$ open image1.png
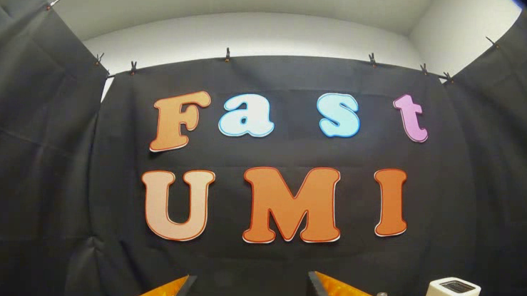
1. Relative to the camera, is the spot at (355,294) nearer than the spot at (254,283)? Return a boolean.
True
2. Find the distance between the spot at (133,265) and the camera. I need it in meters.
Approximately 0.667 m.
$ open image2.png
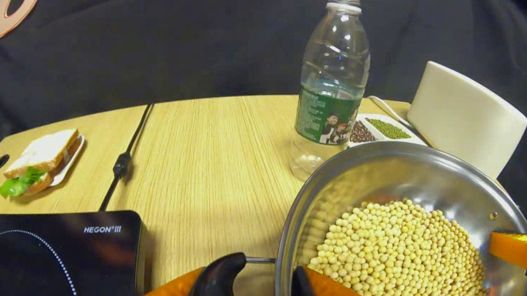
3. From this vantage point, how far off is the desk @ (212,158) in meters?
Approximately 0.255 m.
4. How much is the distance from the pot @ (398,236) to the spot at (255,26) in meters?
Approximately 0.445 m.
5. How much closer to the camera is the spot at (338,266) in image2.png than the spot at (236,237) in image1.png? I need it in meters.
0.554 m.
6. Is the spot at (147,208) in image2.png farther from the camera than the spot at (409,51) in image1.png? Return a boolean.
False
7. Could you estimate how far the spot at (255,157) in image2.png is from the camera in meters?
Approximately 0.262 m.
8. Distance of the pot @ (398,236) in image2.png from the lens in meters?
Approximately 0.168 m.
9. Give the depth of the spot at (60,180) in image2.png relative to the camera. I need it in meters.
Approximately 0.187 m.
